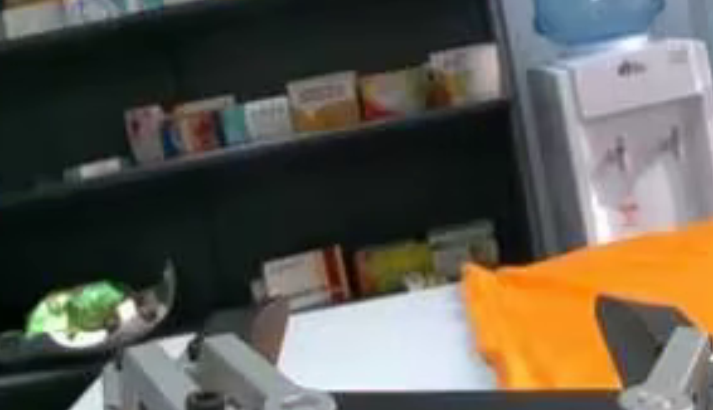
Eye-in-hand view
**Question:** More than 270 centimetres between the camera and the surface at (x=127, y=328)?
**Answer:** No.

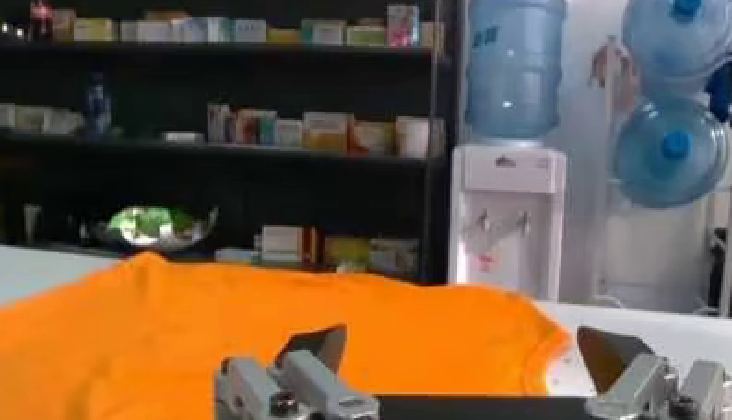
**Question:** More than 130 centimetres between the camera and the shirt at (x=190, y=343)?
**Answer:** No.

